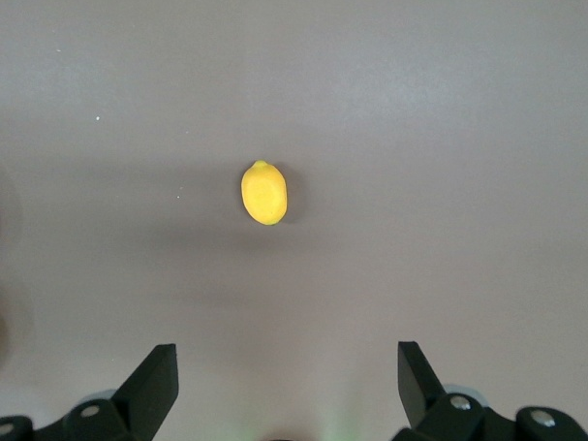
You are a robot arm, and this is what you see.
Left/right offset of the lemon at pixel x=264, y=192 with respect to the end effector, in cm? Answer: left 4.9 cm
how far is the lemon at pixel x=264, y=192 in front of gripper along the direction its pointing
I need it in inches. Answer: roughly 13.6 in
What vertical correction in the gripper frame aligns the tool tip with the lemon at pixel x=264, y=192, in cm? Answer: up 4.7 cm
